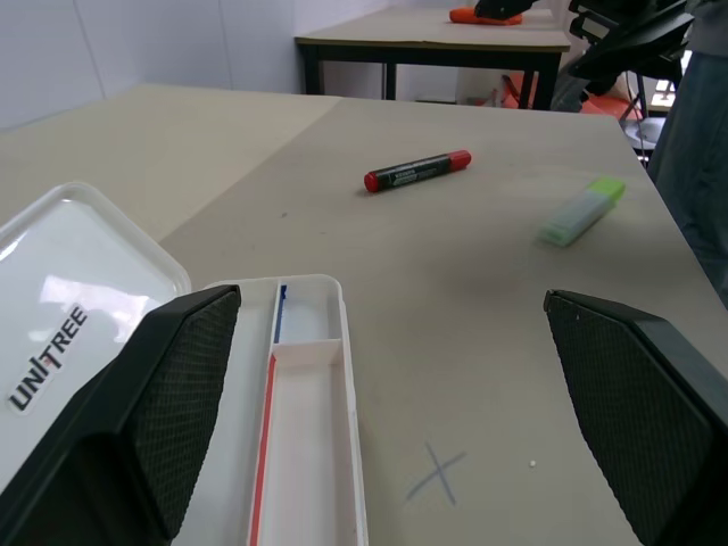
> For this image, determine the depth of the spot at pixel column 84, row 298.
Around 17.9 centimetres
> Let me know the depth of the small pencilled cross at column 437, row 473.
Around 17.5 centimetres
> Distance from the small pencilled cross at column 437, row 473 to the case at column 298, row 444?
Around 5.8 centimetres
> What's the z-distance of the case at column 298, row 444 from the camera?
Around 18.8 centimetres
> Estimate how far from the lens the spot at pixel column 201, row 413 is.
Around 7.9 centimetres
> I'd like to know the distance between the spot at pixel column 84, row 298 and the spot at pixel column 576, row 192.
Around 39.8 centimetres
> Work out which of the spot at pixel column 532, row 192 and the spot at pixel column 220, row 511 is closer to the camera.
The spot at pixel column 220, row 511
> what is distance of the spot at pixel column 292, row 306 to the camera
Around 26.4 centimetres
